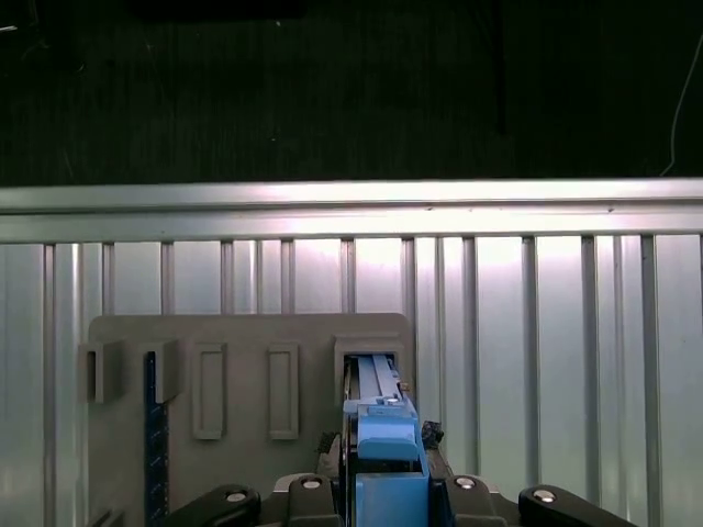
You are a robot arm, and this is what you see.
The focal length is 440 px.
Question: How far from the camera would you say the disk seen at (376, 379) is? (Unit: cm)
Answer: 20.1 centimetres

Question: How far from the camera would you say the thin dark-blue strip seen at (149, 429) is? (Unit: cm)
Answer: 25.3 centimetres

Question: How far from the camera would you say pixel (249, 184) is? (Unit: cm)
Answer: 28.5 centimetres

